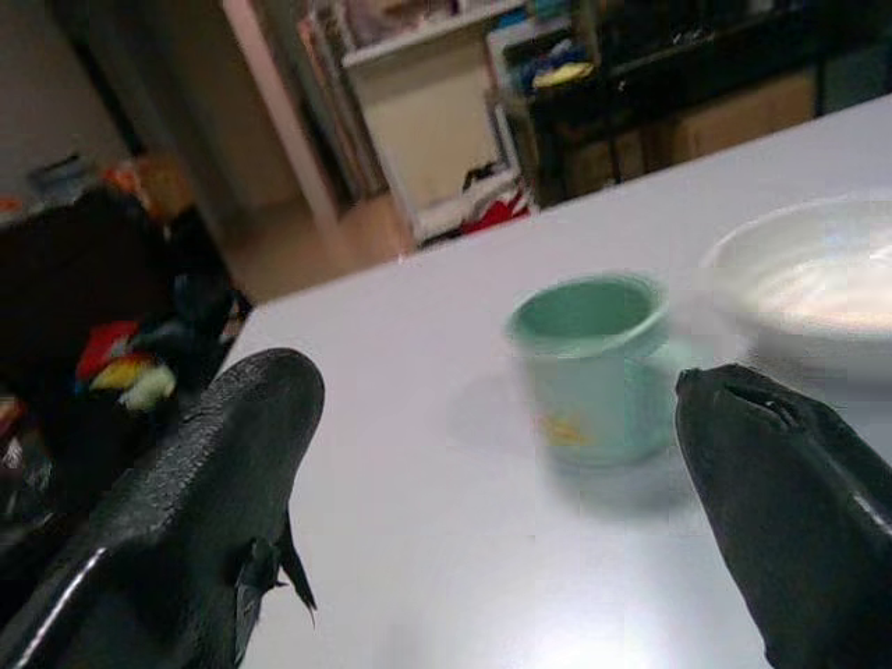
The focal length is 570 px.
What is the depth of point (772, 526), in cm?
7.4
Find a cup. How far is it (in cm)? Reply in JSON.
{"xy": [593, 365], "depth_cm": 28.1}
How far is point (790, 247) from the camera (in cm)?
37.3
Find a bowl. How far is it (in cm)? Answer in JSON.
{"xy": [816, 286], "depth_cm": 36.2}
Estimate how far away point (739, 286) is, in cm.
37.6
